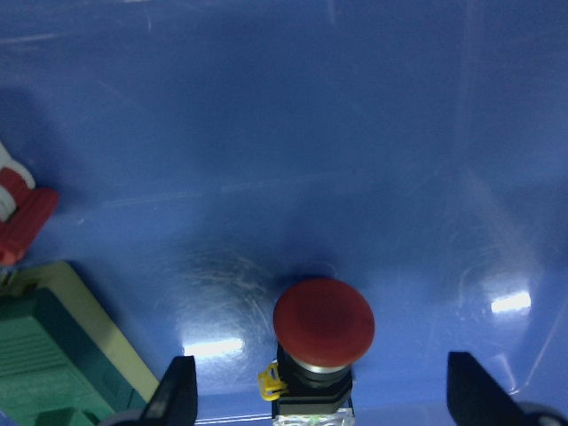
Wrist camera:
Are the gripper fingertips closer than 2 inches to the red cap near (324, 321)? Yes or no? Answer: Yes
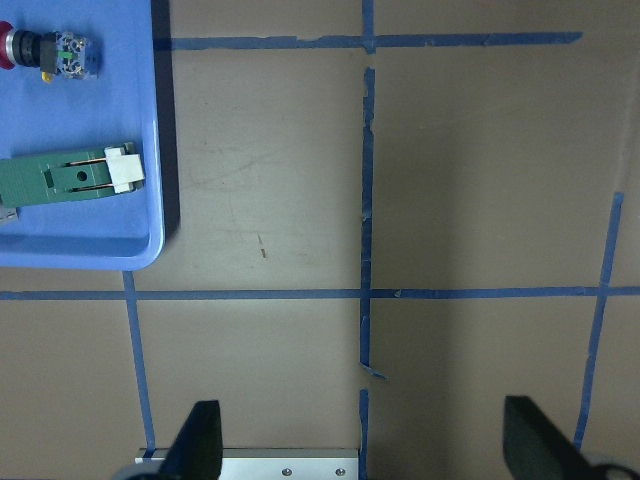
Are the gripper fingertips closer than 9.7 inches to the red cap near (5, 27)? Yes or no? Answer: No
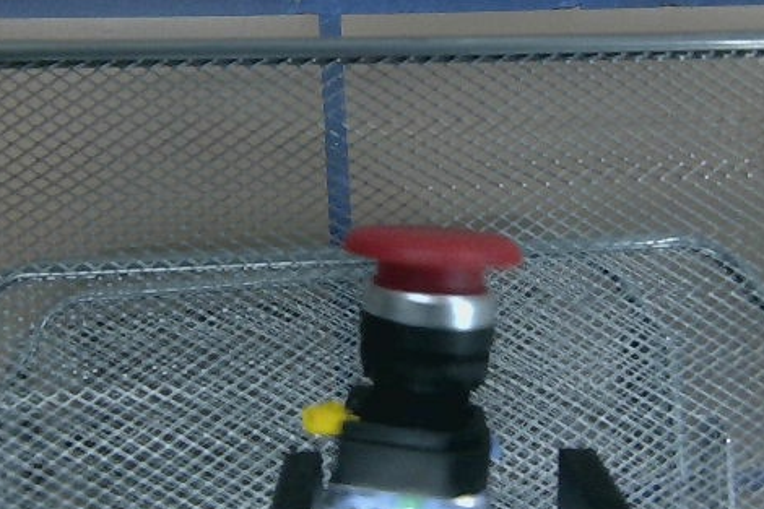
Are the gripper fingertips closer than 5 inches to the red cap near (433, 261)? Yes or no? Answer: Yes
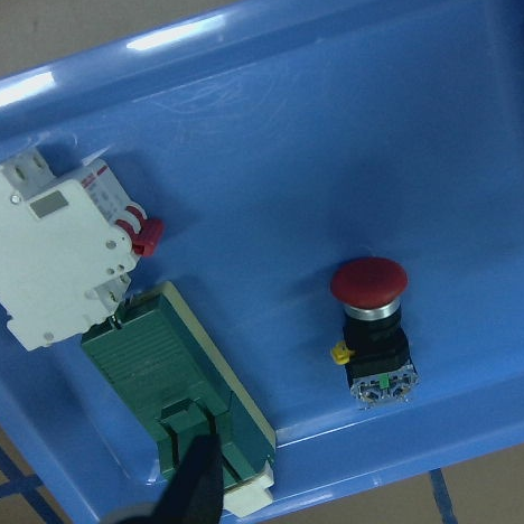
Are the gripper fingertips closer than 1 inch to the red cap near (368, 282)? Yes or no? Answer: No
